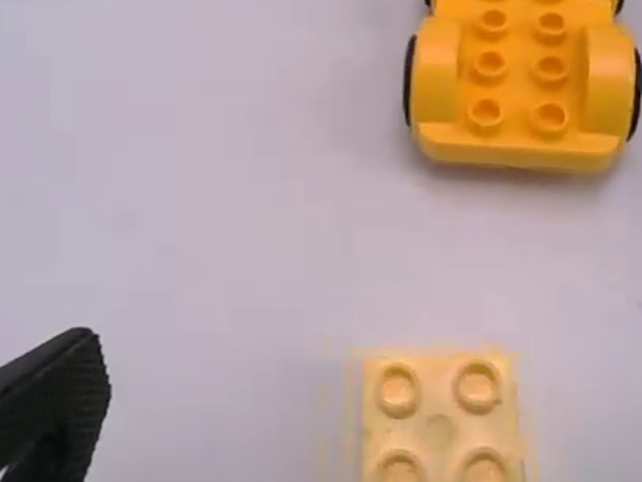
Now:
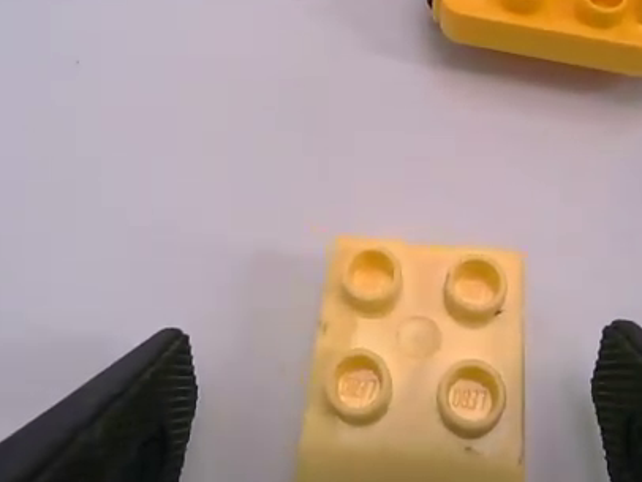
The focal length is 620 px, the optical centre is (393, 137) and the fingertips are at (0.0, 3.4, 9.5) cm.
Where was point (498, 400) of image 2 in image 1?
[504, 477]
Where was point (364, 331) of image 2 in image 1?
[397, 432]
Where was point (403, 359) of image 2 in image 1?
[429, 452]
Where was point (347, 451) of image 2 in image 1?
out of view
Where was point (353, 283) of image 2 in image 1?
[383, 395]
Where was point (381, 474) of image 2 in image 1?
out of view
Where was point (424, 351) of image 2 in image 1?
[444, 444]
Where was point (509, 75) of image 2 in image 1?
[482, 176]
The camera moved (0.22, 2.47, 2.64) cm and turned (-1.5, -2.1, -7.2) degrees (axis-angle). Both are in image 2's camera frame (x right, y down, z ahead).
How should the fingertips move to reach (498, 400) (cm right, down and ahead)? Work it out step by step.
Same point in image 1: (504, 477)
Lens distortion: small
Without the rotation = (504, 477) rotated by (1.5, 2.1, 7.2) degrees = (484, 471)
Shift in y = 471 − 400 = 71 px
Pixels from centre = 471 − 137 = 334 px
Depth = (focal length × move down − pixels from centre × move ahead) ÷ shift = (620 × 2.47 − 334 × 2.64) ÷ 71 = (1531.4 − 881.76) ÷ 71 = 649.64 ÷ 71 = 9.1 cm
Right of the camera = (x − centre x) × depth ÷ focal length = (498 − 393) × 9.1 ÷ 620 = 1.5 cm
Down from the camera = (y − centre y) × depth ÷ focal length = (400 − 137) × 9.1 ÷ 620 = 3.9 cm
From the fingertips = (right, down, depth) − fingertips = (1.5, 3.9, 9.1) − (0.0, 3.4, 9.5) = (1.5, 0.5, -0.4) cm
Between the fingers? yes
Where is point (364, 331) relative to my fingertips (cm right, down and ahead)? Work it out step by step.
Same point in image 1: (397, 432)
Lens distortion: small
Without the rotation = (397, 432) rotated by (1.5, 2.1, 7.2) degrees = (384, 412)
Shift in y = 412 − 331 = 81 px
Pixels from centre = 412 − 137 = 275 px
Depth = (focal length × move down − pixels from centre × move ahead) ÷ shift = (620 × 2.47 − 275 × 2.64) ÷ 81 = (1531.4 − 726) ÷ 81 = 805.4 ÷ 81 = 9.9 cm
Right of the camera = (x − centre x) × depth ÷ focal length = (364 − 393) × 9.9 ÷ 620 = -0.5 cm
Down from the camera = (y − centre y) × depth ÷ focal length = (331 − 137) × 9.9 ÷ 620 = 3.1 cm
From the fingertips = (right, down, depth) − fingertips = (-0.5, 3.1, 9.9) − (0.0, 3.4, 9.5) = (-0.5, -0.3, 0.4) cm
Between the fingers? maybe
